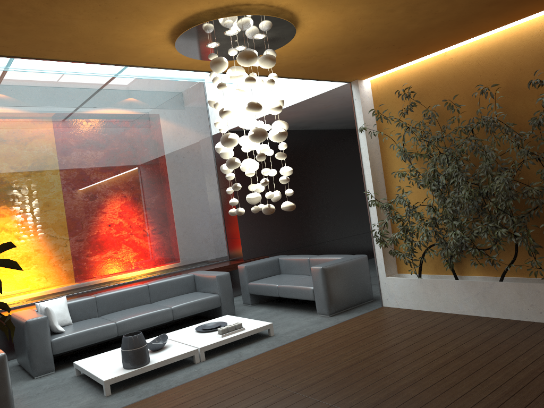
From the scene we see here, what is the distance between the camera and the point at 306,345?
5004 millimetres

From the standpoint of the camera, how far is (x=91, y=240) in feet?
24.4

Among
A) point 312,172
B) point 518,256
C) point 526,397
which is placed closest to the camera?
point 526,397

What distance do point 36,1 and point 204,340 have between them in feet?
12.1

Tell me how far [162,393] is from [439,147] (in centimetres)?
404

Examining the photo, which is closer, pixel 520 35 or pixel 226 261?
pixel 520 35

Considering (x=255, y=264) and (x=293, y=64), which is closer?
(x=293, y=64)

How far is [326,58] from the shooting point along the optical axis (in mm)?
5012

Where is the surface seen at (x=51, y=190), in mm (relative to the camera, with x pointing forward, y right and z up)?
(7147, -3349, 197)

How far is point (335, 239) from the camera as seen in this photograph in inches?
398

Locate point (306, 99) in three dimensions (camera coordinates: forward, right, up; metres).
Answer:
(6.90, 0.50, 1.54)

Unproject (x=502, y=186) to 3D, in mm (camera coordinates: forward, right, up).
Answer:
(4537, 2223, 171)

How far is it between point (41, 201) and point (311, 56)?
4.68m

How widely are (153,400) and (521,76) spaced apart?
4.71 m

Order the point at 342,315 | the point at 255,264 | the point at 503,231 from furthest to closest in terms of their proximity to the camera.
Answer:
1. the point at 255,264
2. the point at 342,315
3. the point at 503,231

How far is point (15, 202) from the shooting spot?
22.4ft

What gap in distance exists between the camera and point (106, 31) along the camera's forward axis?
11.6 ft

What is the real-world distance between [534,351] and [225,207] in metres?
5.93

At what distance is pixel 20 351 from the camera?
550cm

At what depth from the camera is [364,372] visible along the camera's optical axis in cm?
404

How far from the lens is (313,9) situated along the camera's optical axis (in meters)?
3.66

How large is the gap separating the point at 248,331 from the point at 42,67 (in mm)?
4442

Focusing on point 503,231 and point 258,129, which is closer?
point 258,129
